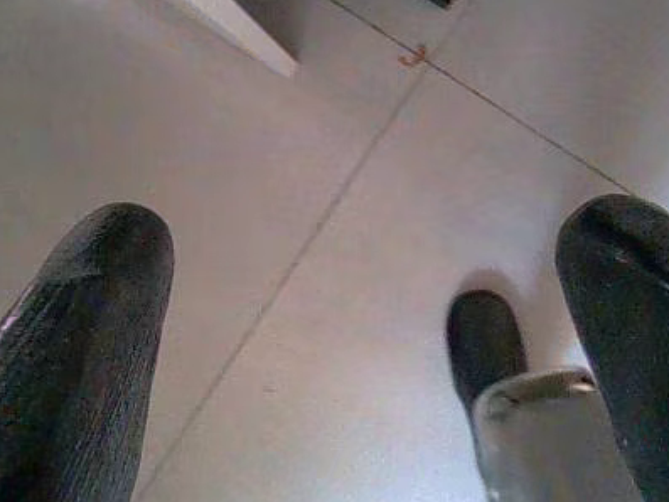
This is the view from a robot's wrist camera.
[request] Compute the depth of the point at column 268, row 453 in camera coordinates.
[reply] 27.3 in.
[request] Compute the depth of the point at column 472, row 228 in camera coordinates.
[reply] 26.0 in.
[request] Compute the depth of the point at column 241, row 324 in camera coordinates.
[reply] 26.9 in.
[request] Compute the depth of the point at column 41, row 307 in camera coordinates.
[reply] 2.8 in.
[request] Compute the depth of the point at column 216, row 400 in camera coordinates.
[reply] 27.4 in.
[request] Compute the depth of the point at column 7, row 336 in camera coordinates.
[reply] 2.6 in.
